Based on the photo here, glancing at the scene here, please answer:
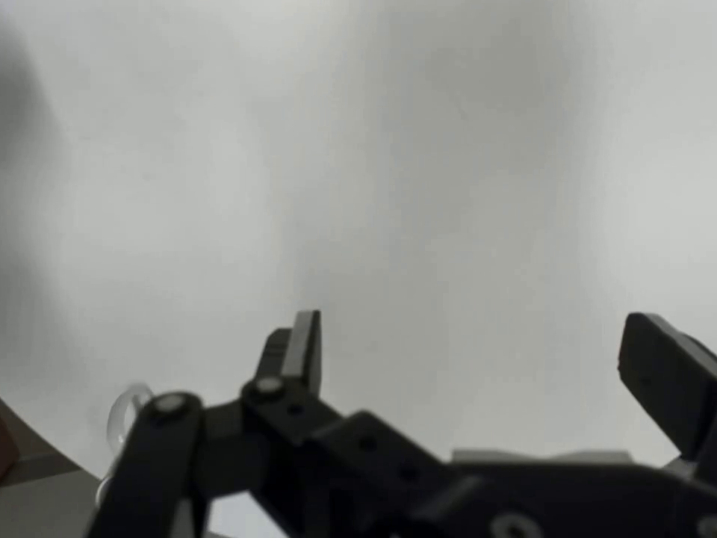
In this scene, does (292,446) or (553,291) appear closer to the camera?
(292,446)

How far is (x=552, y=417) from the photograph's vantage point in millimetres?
592

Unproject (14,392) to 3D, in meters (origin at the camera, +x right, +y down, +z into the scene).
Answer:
(-0.347, 0.125, 0.557)

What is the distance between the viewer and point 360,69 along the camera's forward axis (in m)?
0.456

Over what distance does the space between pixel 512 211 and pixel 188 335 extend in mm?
334

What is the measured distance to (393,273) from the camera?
52.4 cm

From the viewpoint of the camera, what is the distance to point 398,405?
0.580 m

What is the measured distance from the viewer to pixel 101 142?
47.2cm

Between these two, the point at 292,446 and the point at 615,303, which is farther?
the point at 615,303

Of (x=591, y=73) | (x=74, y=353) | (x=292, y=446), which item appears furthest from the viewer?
(x=74, y=353)

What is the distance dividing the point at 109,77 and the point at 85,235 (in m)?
0.143

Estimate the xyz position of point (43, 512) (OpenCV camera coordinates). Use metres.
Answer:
(-0.672, 0.521, 1.178)

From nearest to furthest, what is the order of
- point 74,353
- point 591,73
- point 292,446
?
1. point 292,446
2. point 591,73
3. point 74,353

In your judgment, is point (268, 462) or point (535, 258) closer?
point (268, 462)

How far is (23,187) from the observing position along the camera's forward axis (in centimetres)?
48.5

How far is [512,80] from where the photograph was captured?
1.517 ft

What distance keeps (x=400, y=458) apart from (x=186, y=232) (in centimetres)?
45.1

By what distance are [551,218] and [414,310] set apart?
0.509 ft

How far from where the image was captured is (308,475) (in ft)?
0.322

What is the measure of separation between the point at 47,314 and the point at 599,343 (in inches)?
21.52

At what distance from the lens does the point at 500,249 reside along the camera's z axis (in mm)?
518

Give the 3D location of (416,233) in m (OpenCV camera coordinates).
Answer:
(0.054, -0.033, 0.510)

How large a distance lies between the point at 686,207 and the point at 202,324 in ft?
1.555
